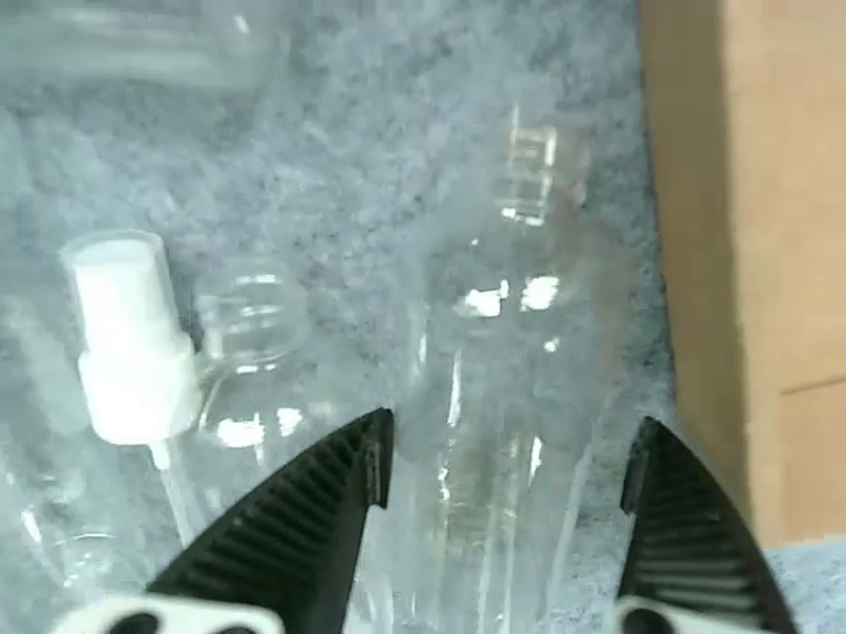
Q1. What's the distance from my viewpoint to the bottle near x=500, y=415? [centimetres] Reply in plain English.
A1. The camera is separated from the bottle near x=500, y=415 by 14.8cm.

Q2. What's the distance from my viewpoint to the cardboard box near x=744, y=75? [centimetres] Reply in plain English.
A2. The camera is separated from the cardboard box near x=744, y=75 by 7.3cm.

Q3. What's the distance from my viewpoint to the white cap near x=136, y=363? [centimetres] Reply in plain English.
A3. The camera is separated from the white cap near x=136, y=363 by 12.1cm.

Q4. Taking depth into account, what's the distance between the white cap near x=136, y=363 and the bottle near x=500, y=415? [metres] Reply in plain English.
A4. The 3D distance between the white cap near x=136, y=363 and the bottle near x=500, y=415 comes to 0.082m.

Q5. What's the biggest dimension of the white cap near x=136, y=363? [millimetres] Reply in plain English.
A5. The maximum extent of the white cap near x=136, y=363 is roughly 44mm.

